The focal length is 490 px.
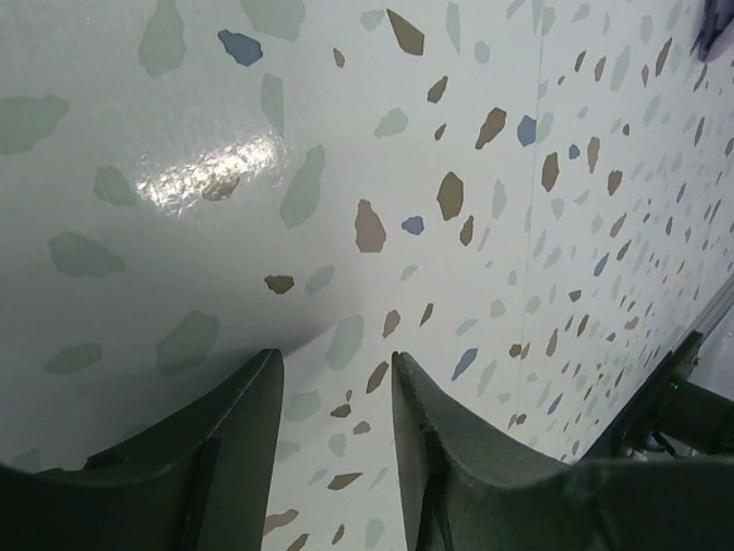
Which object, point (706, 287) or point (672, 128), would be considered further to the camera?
point (706, 287)

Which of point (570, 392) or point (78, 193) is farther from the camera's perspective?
point (570, 392)

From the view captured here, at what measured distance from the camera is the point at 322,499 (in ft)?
0.639

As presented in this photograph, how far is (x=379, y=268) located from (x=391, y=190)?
1.07 inches

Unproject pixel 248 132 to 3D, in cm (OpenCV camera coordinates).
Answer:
(-2.9, -3.5, 12.0)

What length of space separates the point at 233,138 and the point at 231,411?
0.210ft

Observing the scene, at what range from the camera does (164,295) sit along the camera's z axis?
120mm

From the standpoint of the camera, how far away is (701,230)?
452 mm

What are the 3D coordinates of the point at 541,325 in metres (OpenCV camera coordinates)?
(0.099, 0.028, 0.279)

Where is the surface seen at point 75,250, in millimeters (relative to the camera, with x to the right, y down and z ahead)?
(-62, -5, 103)

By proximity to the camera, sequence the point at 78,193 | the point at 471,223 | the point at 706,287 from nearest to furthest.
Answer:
1. the point at 78,193
2. the point at 471,223
3. the point at 706,287

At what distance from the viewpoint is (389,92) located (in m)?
0.146

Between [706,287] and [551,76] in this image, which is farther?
[706,287]

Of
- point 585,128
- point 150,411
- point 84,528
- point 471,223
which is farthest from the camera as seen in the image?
point 585,128

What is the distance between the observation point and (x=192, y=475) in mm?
68

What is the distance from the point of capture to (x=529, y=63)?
0.187m

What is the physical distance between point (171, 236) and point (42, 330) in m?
0.034

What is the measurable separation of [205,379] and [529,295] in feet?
0.584

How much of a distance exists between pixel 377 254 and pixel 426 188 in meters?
0.029

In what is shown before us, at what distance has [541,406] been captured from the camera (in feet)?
1.073

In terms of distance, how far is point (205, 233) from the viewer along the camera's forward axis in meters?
0.122

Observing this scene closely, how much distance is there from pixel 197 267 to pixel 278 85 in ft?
0.162

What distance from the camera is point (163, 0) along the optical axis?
98 millimetres
